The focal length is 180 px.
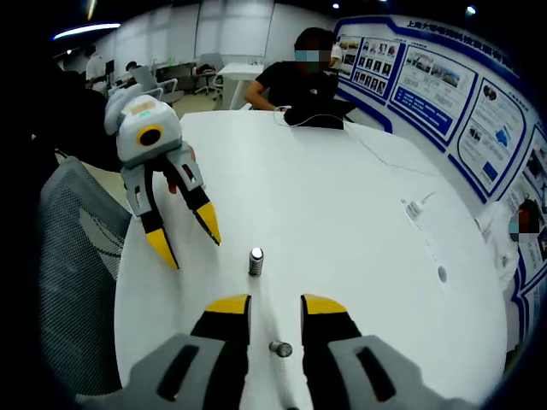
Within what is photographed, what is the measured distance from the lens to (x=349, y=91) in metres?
2.716

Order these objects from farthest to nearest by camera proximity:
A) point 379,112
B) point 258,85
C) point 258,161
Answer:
1. point 379,112
2. point 258,85
3. point 258,161

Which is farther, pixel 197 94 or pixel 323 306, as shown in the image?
pixel 197 94

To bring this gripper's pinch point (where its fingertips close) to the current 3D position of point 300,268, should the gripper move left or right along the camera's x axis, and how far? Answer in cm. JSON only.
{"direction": "right", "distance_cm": 2.9}

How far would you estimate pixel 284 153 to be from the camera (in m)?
0.416

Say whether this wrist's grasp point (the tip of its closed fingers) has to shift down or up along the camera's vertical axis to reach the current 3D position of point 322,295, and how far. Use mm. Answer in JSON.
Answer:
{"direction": "down", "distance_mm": 50}

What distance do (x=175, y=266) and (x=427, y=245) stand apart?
472 mm

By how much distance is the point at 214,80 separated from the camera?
2598 millimetres

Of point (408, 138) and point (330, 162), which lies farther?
point (408, 138)

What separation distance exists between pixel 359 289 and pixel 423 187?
48.5cm

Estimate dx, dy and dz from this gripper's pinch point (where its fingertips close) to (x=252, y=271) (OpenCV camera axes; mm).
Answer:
(-33, 12, 85)

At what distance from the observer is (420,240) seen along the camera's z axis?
0.305 m

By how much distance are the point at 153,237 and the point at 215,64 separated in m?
4.063

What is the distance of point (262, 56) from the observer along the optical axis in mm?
2910

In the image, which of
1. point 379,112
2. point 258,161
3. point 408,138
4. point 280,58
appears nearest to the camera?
point 258,161

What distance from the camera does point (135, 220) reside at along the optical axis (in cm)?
23.7

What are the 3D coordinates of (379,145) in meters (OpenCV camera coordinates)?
(0.396, -0.253, 0.585)

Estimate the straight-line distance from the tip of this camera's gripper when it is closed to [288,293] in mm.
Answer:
98

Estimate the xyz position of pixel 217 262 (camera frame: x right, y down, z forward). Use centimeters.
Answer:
(-7.9, 6.9, 22.5)

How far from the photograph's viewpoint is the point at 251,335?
0.171 meters

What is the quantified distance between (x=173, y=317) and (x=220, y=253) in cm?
11.1

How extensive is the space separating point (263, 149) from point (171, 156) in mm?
273

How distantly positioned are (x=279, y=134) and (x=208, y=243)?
0.374m

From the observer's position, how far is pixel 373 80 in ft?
6.703

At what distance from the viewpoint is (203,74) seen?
104.43 inches

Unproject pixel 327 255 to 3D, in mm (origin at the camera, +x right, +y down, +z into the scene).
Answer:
(76, 67, 256)

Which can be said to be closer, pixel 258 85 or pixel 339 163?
pixel 339 163
